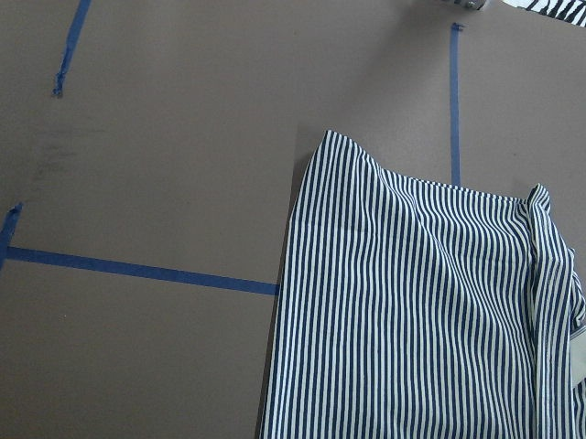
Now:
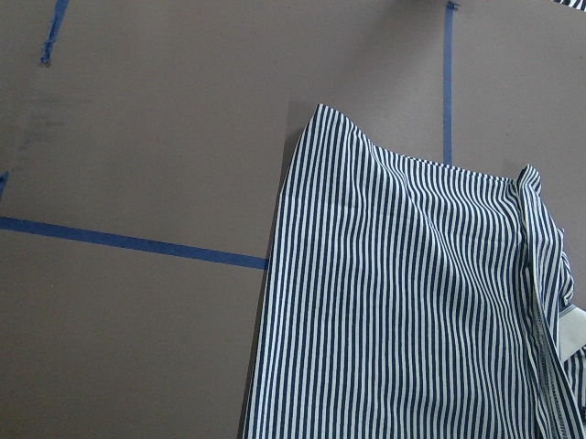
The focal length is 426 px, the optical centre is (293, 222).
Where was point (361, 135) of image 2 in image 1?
[369, 160]
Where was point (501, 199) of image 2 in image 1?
[510, 220]
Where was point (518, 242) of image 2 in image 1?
[529, 263]
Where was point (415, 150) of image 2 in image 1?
[423, 172]
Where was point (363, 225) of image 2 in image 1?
[373, 249]
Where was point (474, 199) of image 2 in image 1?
[484, 220]
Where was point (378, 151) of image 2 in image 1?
[386, 174]
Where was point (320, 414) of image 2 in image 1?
[334, 438]
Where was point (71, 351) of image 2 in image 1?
[85, 382]
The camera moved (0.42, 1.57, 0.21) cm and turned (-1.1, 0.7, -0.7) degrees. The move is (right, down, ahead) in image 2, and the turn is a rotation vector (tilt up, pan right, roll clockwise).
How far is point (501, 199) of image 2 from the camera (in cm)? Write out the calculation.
In image 1: (510, 220)
Lens distortion: small
With the camera's turn undone = (510, 220) rotated by (1.1, -0.7, 0.7) degrees = (504, 214)
Disparity in y = 214 - 199 = 15 px
Pixels from centre = 214 - 222 = -8 px
Depth = (focal length * move down - pixels from centre * move ahead) / disparity = (426 * 1.57 - (-8) * 0.21) / 15 = (668.82 - (-1.68)) / 15 = 670.5 / 15 = 44.7 cm
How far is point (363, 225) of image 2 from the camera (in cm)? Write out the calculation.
In image 1: (373, 249)
Lens distortion: small
With the camera's turn undone = (373, 249) rotated by (1.1, -0.7, 0.7) degrees = (367, 242)
Disparity in y = 242 - 225 = 17 px
Pixels from centre = 242 - 222 = 20 px
Depth = (focal length * move down - pixels from centre * move ahead) / disparity = (426 * 1.57 - 20 * 0.21) / 17 = (668.82 - 4.2) / 17 = 664.62 / 17 = 39.1 cm
